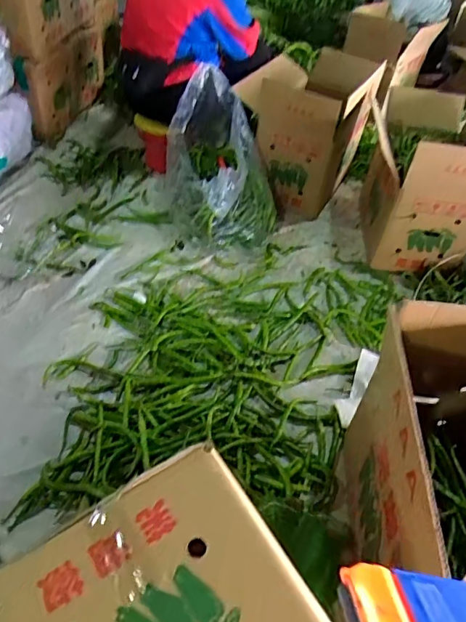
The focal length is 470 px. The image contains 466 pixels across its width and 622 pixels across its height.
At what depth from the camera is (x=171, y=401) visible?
1.26m

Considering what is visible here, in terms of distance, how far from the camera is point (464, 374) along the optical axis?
3.460ft

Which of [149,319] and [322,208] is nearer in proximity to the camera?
[149,319]

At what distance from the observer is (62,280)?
156.1 centimetres

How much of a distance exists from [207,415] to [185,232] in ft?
2.72

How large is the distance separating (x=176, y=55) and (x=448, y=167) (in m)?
1.06

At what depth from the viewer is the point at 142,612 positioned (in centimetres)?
49.5

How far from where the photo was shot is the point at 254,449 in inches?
46.64

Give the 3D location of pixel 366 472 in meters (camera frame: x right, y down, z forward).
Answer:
(0.290, 0.352, 1.026)

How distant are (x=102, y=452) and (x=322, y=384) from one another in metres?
0.64

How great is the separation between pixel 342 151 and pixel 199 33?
2.389 ft

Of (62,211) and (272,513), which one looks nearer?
(272,513)

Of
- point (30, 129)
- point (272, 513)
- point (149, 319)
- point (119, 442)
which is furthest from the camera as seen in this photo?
point (30, 129)

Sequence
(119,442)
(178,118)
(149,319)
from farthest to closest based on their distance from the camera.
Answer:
1. (178,118)
2. (149,319)
3. (119,442)

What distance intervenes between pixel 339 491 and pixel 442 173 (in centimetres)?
103.3

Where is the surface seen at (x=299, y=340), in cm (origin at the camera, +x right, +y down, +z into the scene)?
(20.7, 9.1, 146.6)

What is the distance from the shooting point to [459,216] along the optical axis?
1616mm

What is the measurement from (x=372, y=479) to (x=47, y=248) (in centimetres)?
126.6

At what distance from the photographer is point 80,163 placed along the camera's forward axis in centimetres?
205.3

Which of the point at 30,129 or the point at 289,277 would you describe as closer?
the point at 289,277

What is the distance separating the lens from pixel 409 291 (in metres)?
1.69

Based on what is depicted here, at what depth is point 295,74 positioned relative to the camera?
216.2 centimetres

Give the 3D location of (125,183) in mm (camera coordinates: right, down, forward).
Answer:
(-452, -538, 1988)
